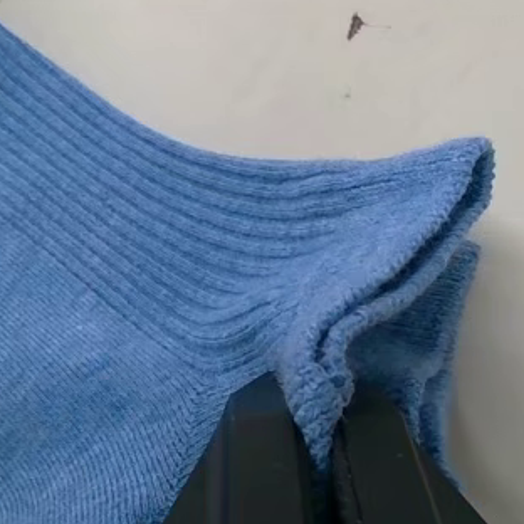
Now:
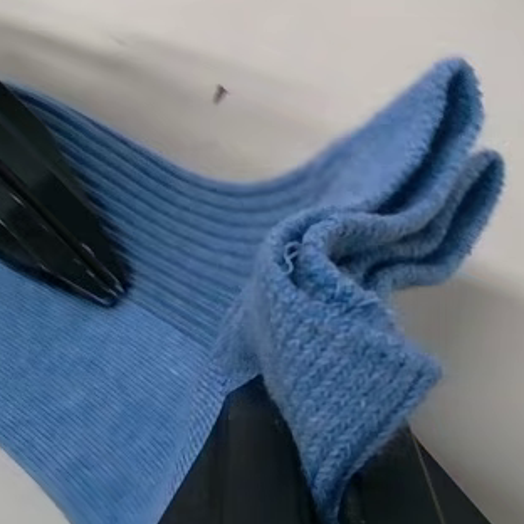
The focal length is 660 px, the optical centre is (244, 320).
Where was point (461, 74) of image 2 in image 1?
on the gripper
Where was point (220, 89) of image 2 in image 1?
[357, 21]
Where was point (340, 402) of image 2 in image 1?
moved
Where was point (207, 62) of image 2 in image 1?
out of view
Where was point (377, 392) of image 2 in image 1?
moved
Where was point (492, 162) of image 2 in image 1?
on the gripper
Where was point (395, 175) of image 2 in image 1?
moved
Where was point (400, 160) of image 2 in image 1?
moved
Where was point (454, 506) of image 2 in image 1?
on the gripper
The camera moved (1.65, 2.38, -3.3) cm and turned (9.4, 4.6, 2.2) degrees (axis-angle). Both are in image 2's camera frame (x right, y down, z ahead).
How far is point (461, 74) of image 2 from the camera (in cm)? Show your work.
Same point in image 1: it moves with the camera, so can't triangulate
Estimated depth ≈ 8.3 cm
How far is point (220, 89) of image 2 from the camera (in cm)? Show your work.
Same point in image 1: (357, 21)
Lens distortion: small
Without the rotation = (357, 21) rotated by (-9.4, -4.6, -2.2) degrees = (289, 143)
Parallax in x = 289 − 220 = 69 px
Pixels from centre = 289 − 244 = 45 px
Depth = (focal length × move right − pixels from centre × move ahead) ÷ parallax = (660 × 1.65 − 45 × (-3.3)) ÷ 69 = (1089 − (-148.5)) ÷ 69 = 1237.5 ÷ 69 = 17.9 cm
